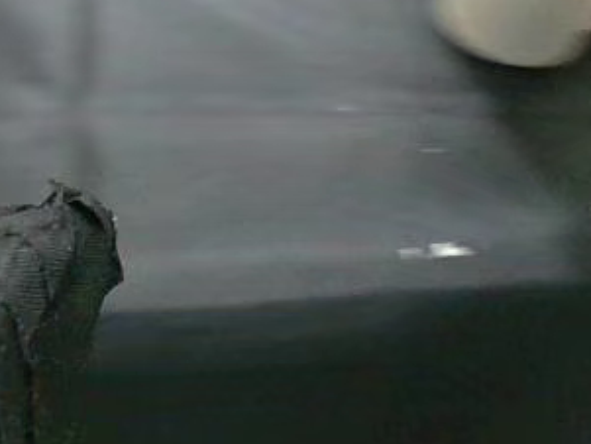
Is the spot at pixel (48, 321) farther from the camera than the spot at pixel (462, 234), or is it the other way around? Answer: spot at pixel (462, 234)
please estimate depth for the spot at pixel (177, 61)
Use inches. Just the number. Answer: 9.0
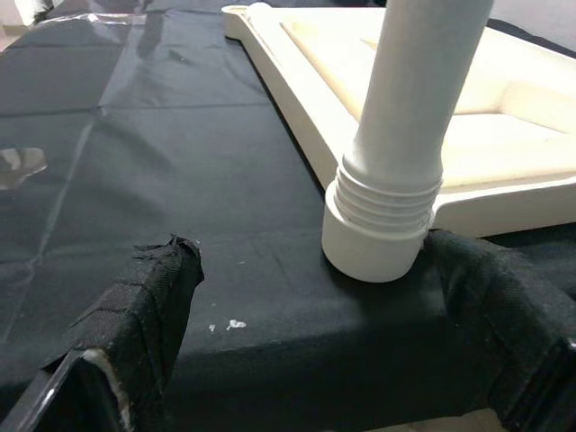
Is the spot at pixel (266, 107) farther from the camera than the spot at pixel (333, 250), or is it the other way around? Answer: spot at pixel (266, 107)
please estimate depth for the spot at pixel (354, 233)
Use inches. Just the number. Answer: 7.2
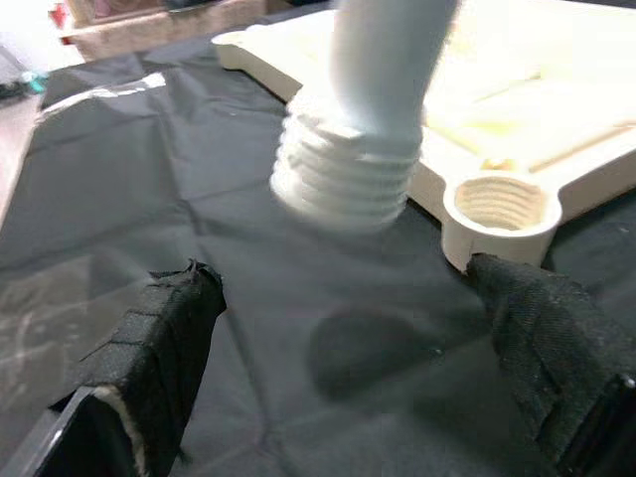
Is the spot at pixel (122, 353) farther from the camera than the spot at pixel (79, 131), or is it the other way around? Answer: spot at pixel (79, 131)
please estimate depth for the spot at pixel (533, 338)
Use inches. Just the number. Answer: 3.0
